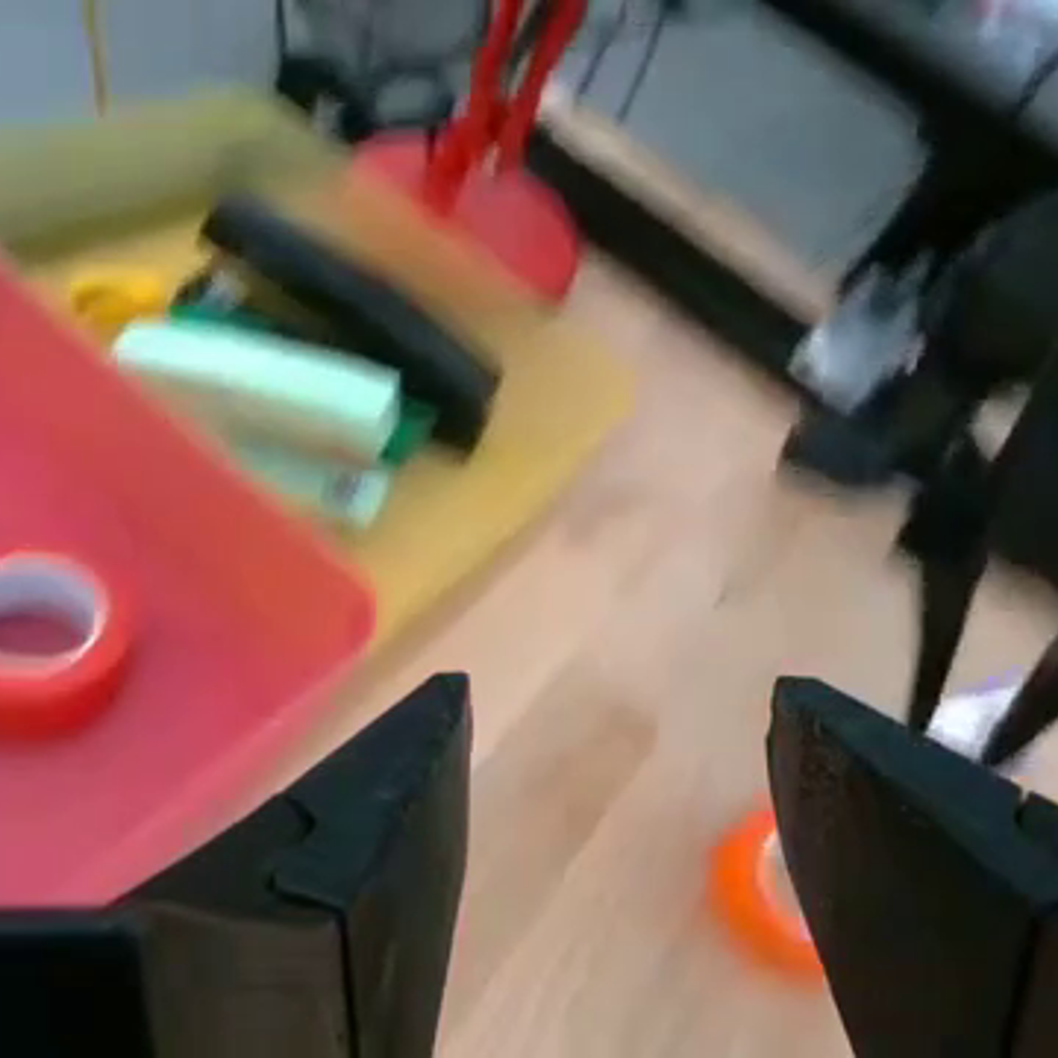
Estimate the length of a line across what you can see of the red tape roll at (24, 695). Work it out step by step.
True span ≈ 5.9 cm
Edge pixels: (27, 551), (27, 736)
Span in pixels = 736 - 551 = 185 px
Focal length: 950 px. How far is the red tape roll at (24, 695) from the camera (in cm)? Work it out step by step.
Depth = focal length · true span / span in pixels = 950 · 5.9 / 185 = 30.3 cm
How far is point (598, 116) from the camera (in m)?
0.76
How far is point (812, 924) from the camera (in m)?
0.09
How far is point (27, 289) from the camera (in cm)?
32.6
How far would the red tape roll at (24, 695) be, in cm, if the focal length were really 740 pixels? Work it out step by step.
Depth = focal length · true span / span in pixels = 740 · 5.9 / 185 = 23.6 cm
